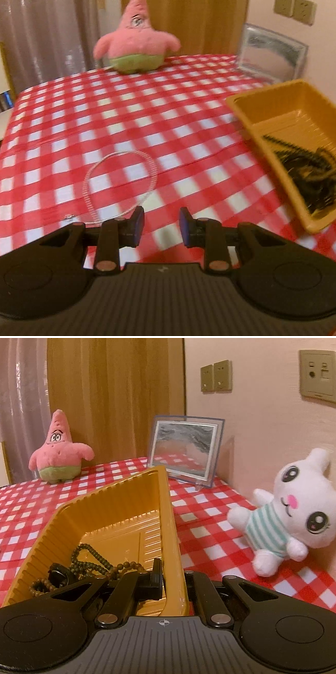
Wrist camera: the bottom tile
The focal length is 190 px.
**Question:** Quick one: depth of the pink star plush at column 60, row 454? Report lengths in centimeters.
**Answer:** That's 51.9 cm.

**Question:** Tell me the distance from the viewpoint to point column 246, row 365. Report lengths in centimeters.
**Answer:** 31.8 cm, roughly.

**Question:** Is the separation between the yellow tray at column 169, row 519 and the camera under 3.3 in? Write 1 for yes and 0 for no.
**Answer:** 0

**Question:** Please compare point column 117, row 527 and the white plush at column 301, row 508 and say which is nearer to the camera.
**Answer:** The white plush at column 301, row 508 is closer.

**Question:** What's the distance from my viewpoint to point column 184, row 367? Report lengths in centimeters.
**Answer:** Maybe 59.9 cm.

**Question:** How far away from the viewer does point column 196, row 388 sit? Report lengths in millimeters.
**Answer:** Roughly 567 mm from the viewpoint.

